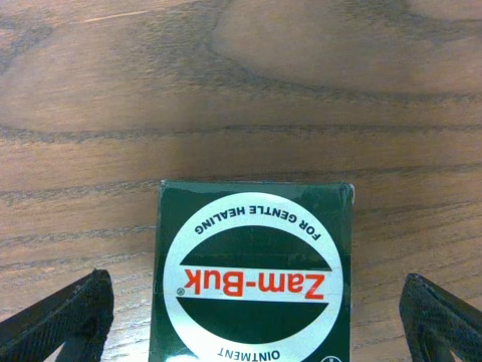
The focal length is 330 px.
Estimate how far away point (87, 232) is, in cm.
12.7
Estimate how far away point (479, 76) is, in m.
0.128
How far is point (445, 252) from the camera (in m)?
0.125
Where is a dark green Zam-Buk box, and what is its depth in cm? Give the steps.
Position in the image: (251, 303)
Edge pixels: (156, 271), (349, 273)
Apparent size = √((349 − 156)² + (273 − 271)²) = 193 px
Actual size ≈ 5.9 cm
Depth = focal length × actual size ÷ apparent size = 330 × 5.9 ÷ 193 = 10.1 cm
